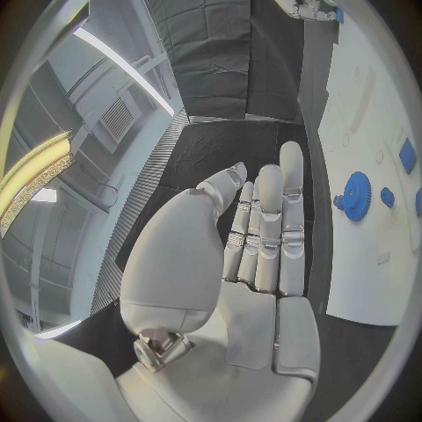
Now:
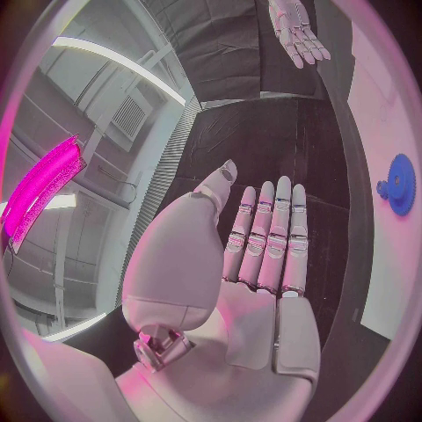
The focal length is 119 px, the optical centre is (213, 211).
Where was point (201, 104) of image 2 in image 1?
[189, 117]
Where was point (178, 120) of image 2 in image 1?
[165, 129]
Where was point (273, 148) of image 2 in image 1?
[254, 166]
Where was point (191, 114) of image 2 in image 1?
[178, 126]
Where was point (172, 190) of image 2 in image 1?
[155, 198]
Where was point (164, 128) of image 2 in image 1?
[151, 136]
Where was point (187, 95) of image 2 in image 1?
[176, 106]
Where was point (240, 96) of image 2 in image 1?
[226, 115]
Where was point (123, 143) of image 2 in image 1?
[108, 144]
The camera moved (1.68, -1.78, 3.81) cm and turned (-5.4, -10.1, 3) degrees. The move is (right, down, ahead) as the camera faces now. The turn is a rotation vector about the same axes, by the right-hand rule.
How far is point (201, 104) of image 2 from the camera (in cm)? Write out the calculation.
Same point in image 1: (189, 117)
Lens distortion: too large to triangulate
Estimated depth ≈ 138.8 cm
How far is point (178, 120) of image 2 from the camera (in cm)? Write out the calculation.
Same point in image 1: (165, 129)
Lens distortion: too large to triangulate
Estimated depth ≈ 161.7 cm
